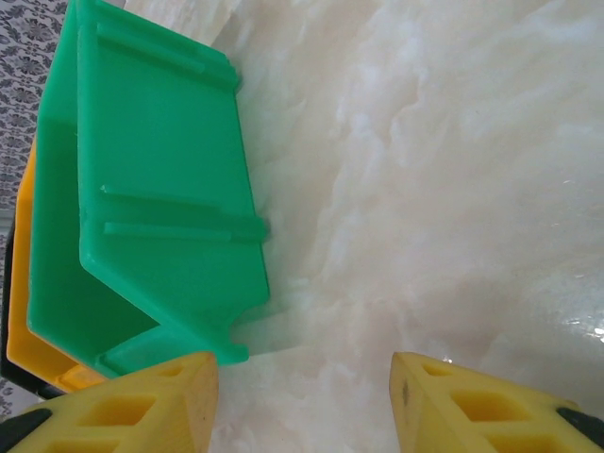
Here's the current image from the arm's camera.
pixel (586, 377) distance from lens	0.084 m.
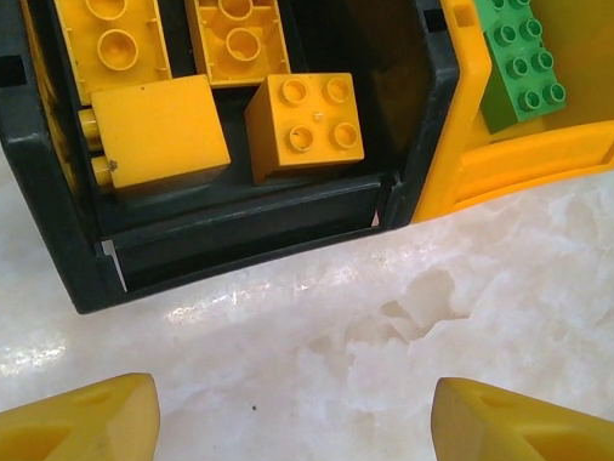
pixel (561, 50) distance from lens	0.230 m.
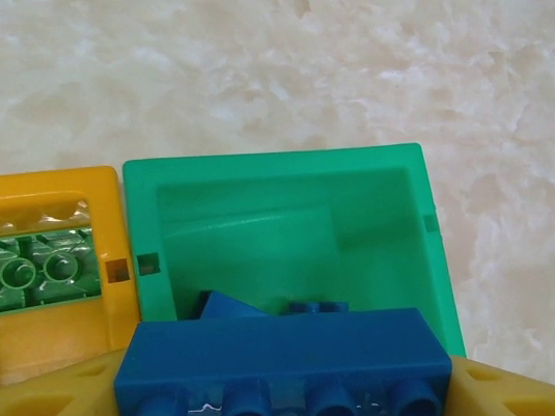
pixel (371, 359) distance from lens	0.078 m.
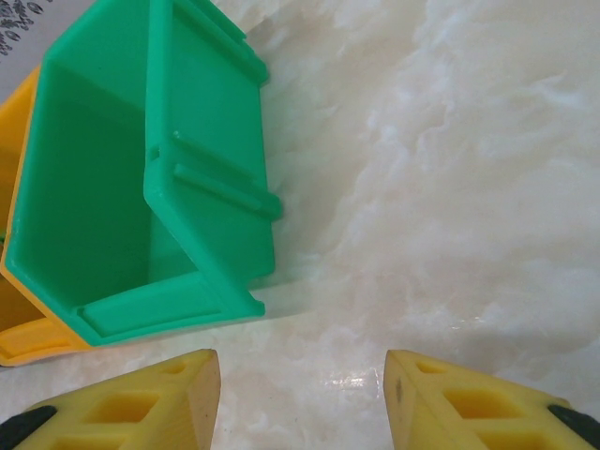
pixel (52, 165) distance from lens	0.208 m.
